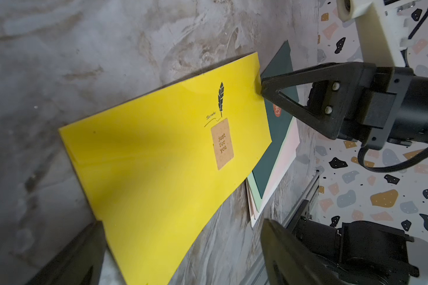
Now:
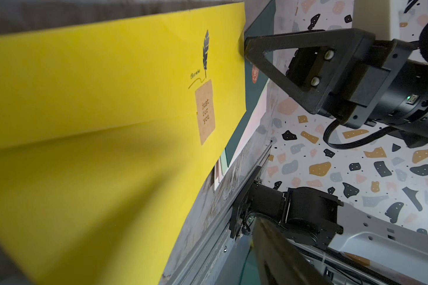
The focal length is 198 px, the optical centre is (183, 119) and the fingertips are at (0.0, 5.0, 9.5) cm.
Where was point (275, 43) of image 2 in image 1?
[286, 82]
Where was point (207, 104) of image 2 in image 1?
[223, 137]
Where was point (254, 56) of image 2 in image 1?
[269, 95]
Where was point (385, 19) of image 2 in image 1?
[386, 48]
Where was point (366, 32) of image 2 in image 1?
[366, 63]
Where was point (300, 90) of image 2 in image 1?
[316, 118]
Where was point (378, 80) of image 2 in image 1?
[387, 103]
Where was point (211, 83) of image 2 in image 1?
[227, 121]
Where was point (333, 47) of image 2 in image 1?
[338, 80]
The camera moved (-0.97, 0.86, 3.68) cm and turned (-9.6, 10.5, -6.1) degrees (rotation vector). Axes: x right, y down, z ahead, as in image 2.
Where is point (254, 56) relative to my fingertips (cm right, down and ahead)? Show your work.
Same point in image 1: (269, 95)
Lens distortion: small
Without the rotation = (269, 95) rotated by (9.6, -10.5, 6.1) degrees = (234, 70)
Disparity in x = 234 − 254 = -20 px
Pixels from centre = 234 − 183 = 51 px
Depth = (focal length × move right − pixels from centre × move ahead) ÷ disparity = (198 × (-0.97) − 51 × 3.68) ÷ (-20) = (-192.06 − 187.68) ÷ (-20) = -379.74 ÷ (-20) = 19.0 cm
Right of the camera ≈ 6.9 cm
Down from the camera ≈ -5.7 cm
From the fingertips = (right, down, depth) − fingertips = (6.9, -5.7, 19.0) − (0.0, 5.0, 9.5) = (6.9, -10.7, 9.5) cm
Between the fingers? no
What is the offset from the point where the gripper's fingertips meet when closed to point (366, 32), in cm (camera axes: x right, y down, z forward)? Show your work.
Same point in image 1: (366, 63)
Lens distortion: small
Without the rotation = (366, 63) rotated by (9.6, -10.5, 6.1) degrees = (321, 53)
Disparity in x = 321 − 366 = -45 px
Pixels from centre = 321 − 183 = 138 px
Depth = (focal length × move right − pixels from centre × move ahead) ÷ disparity = (198 × (-0.97) − 138 × 3.68) ÷ (-45) = (-192.06 − 507.84) ÷ (-45) = -699.9 ÷ (-45) = 15.6 cm
Right of the camera ≈ 14.5 cm
Down from the camera ≈ -6.5 cm
From the fingertips = (right, down, depth) − fingertips = (14.5, -6.5, 15.6) − (0.0, 5.0, 9.5) = (14.5, -11.5, 6.1) cm
Between the fingers? no
